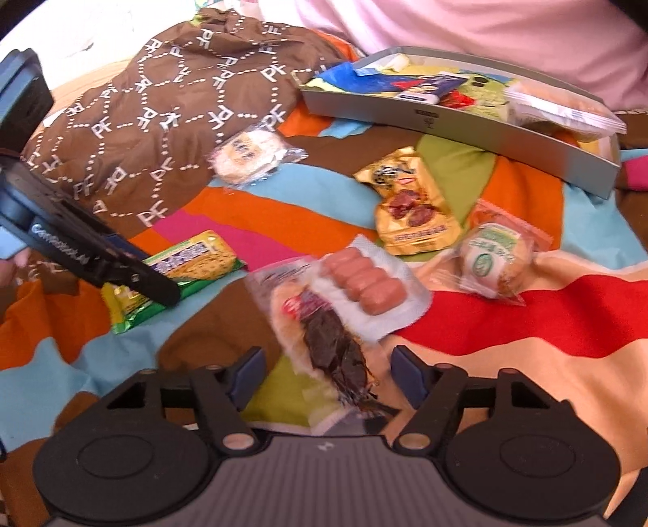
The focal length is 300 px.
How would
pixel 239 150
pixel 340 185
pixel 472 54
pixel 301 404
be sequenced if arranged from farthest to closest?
pixel 472 54 > pixel 239 150 > pixel 340 185 > pixel 301 404

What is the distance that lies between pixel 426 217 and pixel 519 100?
0.12 m

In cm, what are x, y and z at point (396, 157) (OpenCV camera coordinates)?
(6.0, -10.9, 24.2)

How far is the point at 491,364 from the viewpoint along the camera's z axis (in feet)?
0.42

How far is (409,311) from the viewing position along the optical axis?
17.6 cm

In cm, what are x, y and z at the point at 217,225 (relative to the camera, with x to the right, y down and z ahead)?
(-10.2, -5.2, 26.1)

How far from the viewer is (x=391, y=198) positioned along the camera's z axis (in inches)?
9.01

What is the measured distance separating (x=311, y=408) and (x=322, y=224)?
0.16 metres

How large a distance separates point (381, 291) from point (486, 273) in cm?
6.7

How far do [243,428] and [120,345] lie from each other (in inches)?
6.07

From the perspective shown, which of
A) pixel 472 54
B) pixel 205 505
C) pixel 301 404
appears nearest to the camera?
pixel 205 505

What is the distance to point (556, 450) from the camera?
42 millimetres

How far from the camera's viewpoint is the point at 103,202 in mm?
245

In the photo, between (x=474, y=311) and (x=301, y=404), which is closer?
(x=301, y=404)

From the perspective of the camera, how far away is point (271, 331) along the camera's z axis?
0.552ft

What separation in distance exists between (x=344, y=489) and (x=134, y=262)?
153 mm

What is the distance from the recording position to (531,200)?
0.19 metres

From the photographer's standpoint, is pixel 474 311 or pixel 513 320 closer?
pixel 513 320

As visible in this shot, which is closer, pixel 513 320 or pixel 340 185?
pixel 513 320

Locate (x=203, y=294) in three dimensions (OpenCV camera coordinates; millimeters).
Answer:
(-84, 9, 192)

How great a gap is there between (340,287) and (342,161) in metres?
0.14

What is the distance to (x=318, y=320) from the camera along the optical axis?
0.16m

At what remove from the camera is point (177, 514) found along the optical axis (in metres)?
0.03
